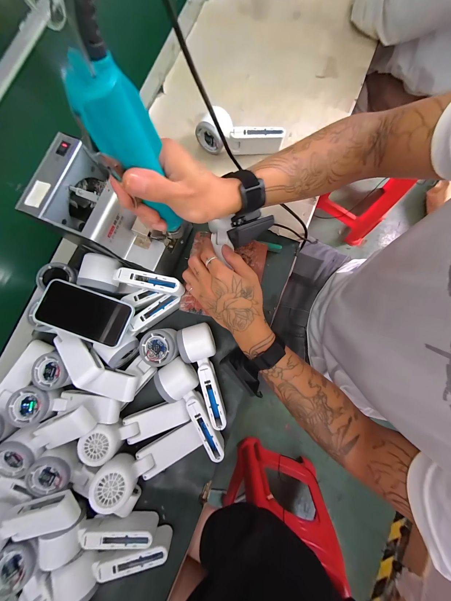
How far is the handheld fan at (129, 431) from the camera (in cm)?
33.7
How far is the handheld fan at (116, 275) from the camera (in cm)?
34.5
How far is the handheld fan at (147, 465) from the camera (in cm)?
32.7
